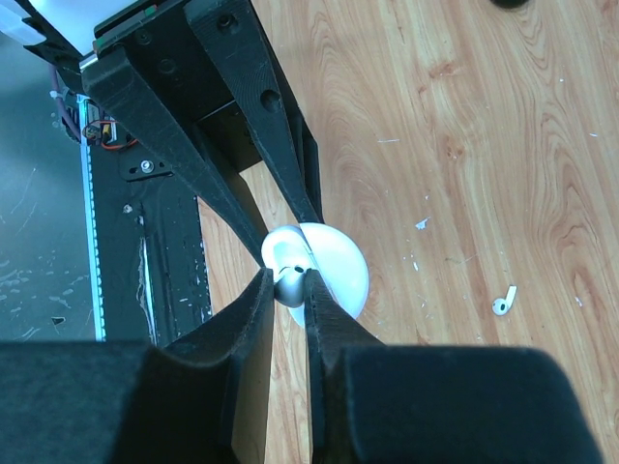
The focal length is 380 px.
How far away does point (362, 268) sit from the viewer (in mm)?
152

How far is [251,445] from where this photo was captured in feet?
0.265

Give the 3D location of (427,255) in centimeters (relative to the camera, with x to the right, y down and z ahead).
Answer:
(11.9, 2.6, 37.1)

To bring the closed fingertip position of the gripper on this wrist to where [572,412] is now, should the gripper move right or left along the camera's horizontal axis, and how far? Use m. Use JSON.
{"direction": "right", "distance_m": 0.029}

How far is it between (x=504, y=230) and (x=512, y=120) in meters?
0.115

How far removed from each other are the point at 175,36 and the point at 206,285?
286mm

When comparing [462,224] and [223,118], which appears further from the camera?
[462,224]

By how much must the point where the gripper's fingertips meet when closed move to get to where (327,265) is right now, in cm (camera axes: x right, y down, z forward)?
(1.5, -0.5, 0.1)

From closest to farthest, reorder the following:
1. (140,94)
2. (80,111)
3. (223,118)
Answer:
(140,94) → (223,118) → (80,111)

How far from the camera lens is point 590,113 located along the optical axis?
373 mm

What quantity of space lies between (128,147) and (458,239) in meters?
0.367

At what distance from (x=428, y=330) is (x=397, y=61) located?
283 mm

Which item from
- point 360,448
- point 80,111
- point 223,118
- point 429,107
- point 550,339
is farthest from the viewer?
point 80,111

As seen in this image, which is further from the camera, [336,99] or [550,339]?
[336,99]

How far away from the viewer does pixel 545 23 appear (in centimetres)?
39.2

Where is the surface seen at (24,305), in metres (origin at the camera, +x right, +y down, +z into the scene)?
(-0.309, 0.084, 0.408)

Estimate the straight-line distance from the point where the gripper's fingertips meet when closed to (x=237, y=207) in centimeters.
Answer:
4.4

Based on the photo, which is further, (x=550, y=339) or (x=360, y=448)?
(x=550, y=339)

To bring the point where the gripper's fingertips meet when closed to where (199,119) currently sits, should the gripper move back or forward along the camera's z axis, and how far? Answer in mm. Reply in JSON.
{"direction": "forward", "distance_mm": 32}

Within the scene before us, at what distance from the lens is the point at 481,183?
37.6cm

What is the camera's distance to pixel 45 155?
432 mm

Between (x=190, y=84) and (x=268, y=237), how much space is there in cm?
7.5

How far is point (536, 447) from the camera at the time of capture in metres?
0.029

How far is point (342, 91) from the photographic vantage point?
407mm

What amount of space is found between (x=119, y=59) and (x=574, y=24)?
45.5 cm

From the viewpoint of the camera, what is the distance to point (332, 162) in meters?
0.395

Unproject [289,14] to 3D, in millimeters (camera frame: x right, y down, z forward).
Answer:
(-20, -246, 428)
